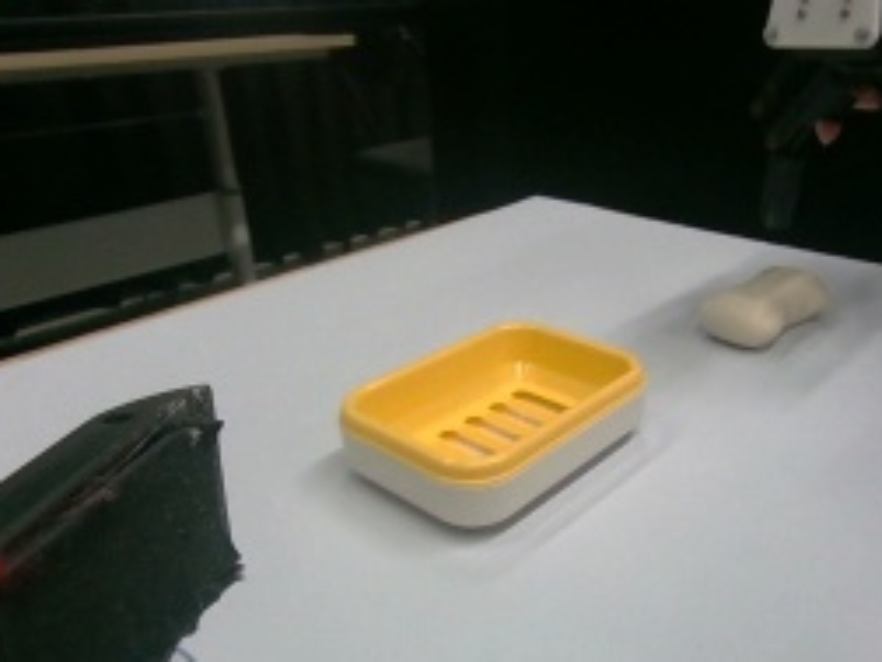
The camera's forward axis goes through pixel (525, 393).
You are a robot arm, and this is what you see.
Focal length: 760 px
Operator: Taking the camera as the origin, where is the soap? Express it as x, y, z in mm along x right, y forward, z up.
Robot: 141, 448, 51
